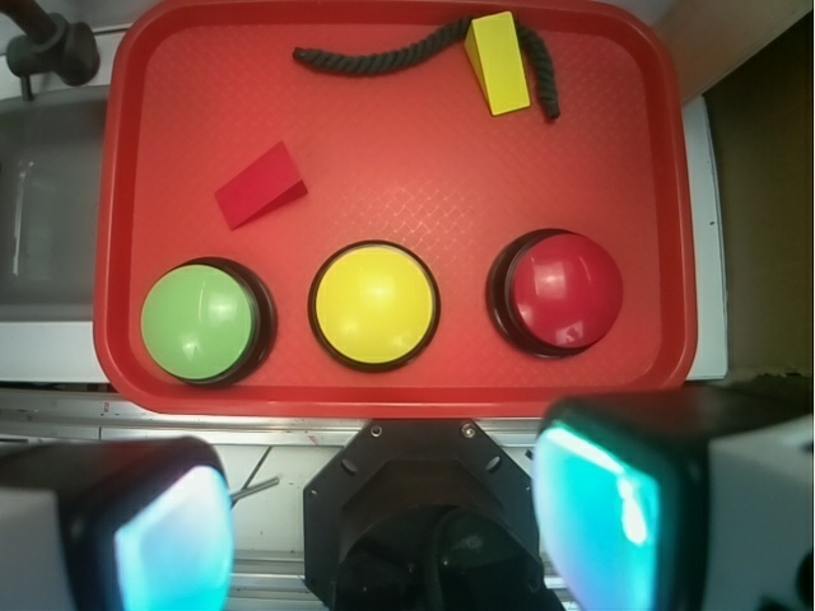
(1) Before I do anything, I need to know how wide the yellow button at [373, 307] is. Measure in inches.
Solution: Maybe 3.2 in.
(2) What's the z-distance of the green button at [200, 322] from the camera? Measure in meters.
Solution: 0.257 m.
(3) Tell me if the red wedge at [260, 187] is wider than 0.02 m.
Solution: Yes
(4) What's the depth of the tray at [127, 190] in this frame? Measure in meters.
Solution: 0.291 m.
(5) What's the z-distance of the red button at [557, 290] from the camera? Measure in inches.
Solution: The red button at [557, 290] sits about 10.1 in away.
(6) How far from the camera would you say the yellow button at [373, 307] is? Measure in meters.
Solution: I'd estimate 0.256 m.
